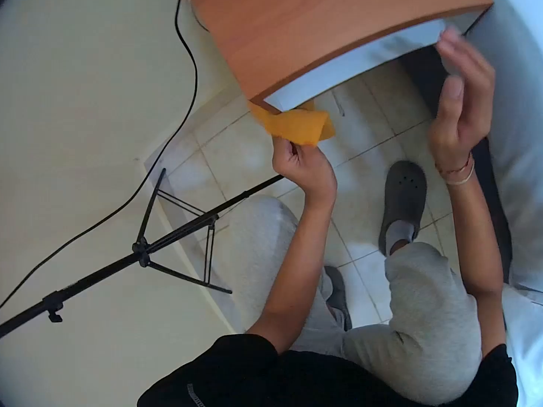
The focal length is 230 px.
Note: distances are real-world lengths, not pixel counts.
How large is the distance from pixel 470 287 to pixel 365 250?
0.433 meters

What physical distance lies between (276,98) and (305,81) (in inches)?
1.59

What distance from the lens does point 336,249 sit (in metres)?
0.701

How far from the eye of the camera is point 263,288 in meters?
0.426

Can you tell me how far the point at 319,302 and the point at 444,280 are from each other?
30.8cm

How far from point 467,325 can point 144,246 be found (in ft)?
1.984

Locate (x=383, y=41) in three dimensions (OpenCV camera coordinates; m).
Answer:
(0.131, -0.199, 0.200)

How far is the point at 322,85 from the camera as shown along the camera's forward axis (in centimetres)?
23.9

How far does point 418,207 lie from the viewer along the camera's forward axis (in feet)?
1.781

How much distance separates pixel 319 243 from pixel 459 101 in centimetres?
28.6

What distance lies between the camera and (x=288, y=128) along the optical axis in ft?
0.856

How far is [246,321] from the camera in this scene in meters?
0.437

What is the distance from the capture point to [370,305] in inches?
26.70

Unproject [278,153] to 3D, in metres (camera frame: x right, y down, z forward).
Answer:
(0.008, -0.068, 0.303)

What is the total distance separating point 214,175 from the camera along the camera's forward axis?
2.600ft

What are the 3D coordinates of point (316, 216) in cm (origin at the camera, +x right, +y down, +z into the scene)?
(6.8, 1.9, 34.2)

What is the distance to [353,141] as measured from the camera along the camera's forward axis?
0.630m
